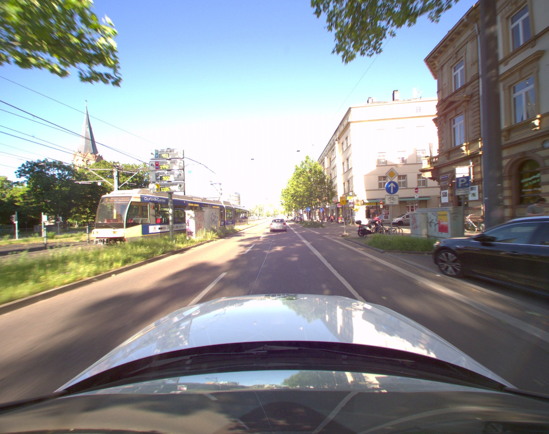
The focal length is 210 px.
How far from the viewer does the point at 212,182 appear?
23.4 m

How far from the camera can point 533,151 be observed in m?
9.99

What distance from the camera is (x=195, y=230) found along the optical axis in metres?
12.0

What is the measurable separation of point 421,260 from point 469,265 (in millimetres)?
2084

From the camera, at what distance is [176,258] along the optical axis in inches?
305

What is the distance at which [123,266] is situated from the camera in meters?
5.97

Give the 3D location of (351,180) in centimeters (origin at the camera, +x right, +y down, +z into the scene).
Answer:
(1094, -528, 3068)

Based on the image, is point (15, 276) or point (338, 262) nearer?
point (15, 276)

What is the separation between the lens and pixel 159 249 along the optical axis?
7902 mm

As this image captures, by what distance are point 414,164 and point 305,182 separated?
1548cm

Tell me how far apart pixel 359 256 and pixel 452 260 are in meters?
2.89

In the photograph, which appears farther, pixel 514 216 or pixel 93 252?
pixel 93 252

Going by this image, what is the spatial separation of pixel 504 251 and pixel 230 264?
20.6ft

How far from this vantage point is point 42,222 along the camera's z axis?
50235 millimetres

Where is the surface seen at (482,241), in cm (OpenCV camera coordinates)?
(415, 52, 418)

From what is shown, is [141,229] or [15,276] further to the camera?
[141,229]

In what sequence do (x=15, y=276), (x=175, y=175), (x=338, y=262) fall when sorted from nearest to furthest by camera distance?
(x=15, y=276) → (x=338, y=262) → (x=175, y=175)

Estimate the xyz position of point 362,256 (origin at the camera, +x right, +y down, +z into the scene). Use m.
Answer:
(3.05, 1.47, 7.43)

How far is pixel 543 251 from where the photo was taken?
3231 millimetres

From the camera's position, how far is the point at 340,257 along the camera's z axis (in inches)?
294

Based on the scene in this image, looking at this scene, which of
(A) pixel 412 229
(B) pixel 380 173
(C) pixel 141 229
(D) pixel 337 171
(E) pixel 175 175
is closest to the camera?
(A) pixel 412 229

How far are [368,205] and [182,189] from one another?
2635 centimetres

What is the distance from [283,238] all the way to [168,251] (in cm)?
809
